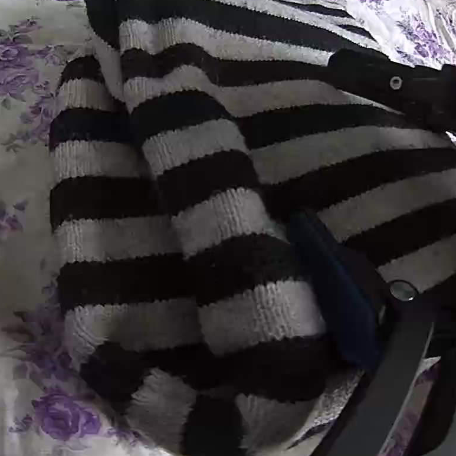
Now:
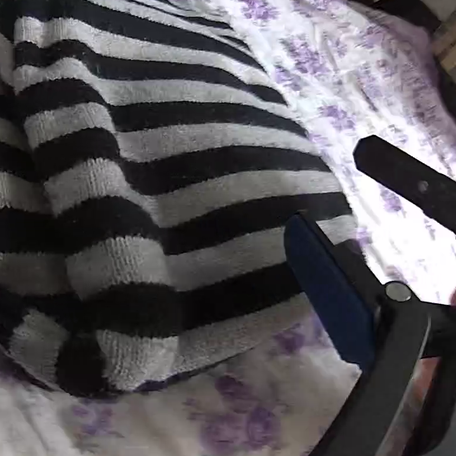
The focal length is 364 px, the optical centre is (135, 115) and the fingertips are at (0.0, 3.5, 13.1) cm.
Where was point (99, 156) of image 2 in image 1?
[240, 185]
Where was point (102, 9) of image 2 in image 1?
[216, 5]
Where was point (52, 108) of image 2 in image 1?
[176, 127]
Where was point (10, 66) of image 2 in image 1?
[119, 78]
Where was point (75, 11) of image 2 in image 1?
[185, 9]
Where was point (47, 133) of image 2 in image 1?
[173, 157]
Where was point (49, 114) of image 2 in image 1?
[173, 134]
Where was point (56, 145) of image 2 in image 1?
[185, 172]
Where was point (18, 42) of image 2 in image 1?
[125, 50]
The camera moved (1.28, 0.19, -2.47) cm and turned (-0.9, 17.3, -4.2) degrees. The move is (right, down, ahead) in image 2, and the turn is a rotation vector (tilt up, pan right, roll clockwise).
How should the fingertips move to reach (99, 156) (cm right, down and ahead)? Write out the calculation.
In image 1: (240, 185)
Lens distortion: too large to triangulate
Depth ≈ 11.7 cm
Right of the camera = (x - centre x) · depth / focal length = (99 - 135) · 11.7 / 364 = -1.2 cm
Down from the camera = (y - centre y) · depth / focal length = (156 - 115) · 11.7 / 364 = 1.3 cm
From the fingertips = (right, down, depth) - fingertips = (-1.2, 1.3, 11.7) - (0.0, 3.5, 13.1) = (-1.2, -2.2, -1.4) cm
Between the fingers? no
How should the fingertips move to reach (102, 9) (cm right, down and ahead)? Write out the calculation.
In image 1: (216, 5)
Lens distortion: too large to triangulate
Depth ≈ 18.1 cm
Right of the camera ≈ -1.7 cm
Down from the camera ≈ -5.5 cm
From the fingertips = (right, down, depth) - fingertips = (-1.7, -5.5, 18.1) - (0.0, 3.5, 13.1) = (-1.7, -9.0, 5.0) cm
Between the fingers? no
